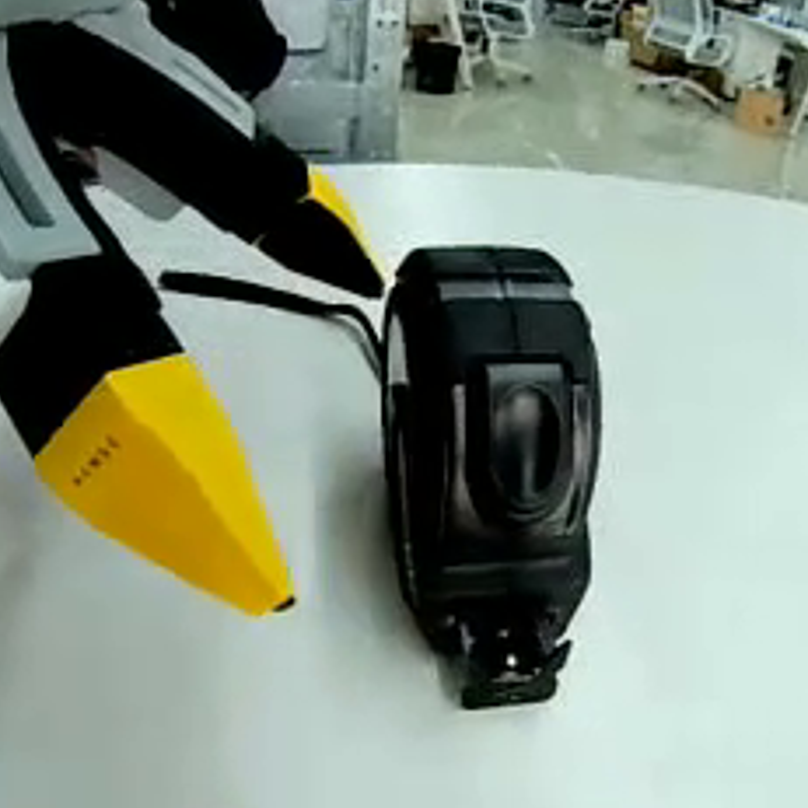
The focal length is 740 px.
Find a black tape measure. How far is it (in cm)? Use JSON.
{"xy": [491, 348], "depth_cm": 14.8}
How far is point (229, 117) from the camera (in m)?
0.18
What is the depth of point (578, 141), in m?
2.79
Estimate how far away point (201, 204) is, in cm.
18.8
